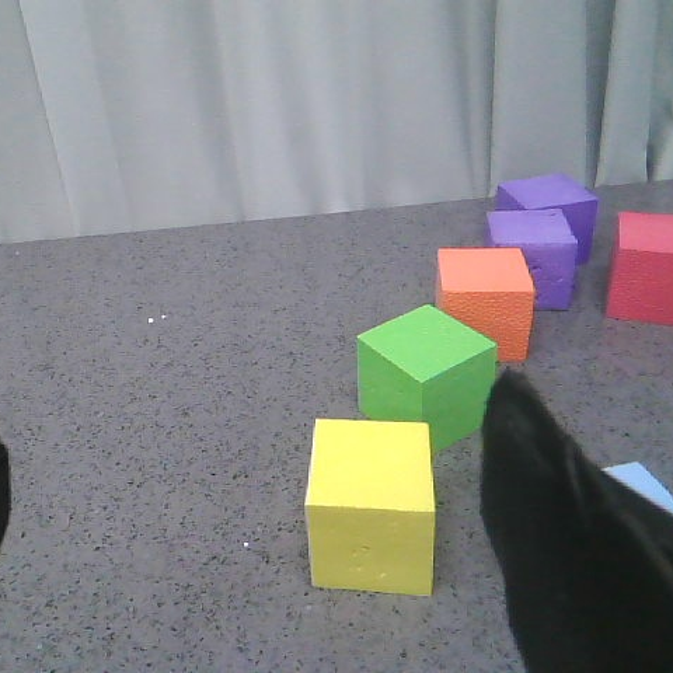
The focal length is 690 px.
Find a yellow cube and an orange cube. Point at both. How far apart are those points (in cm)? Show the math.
Yellow cube: at (369, 491), depth ~ 32.7 cm
Orange cube: at (485, 283), depth ~ 47.2 cm
Gap across the image ~ 14.5 cm
Depth gap = 47.2 - 32.7 = 14.5 cm
Straight-line distance = sqrt(gap across the image**2 + depth gap**2) = sqrt(14.5**2 + 14.5**2) = 20.5 cm
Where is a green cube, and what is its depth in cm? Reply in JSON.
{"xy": [425, 365], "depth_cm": 40.2}
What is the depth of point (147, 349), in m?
0.558
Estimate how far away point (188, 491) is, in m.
0.422
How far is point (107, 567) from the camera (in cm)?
38.2
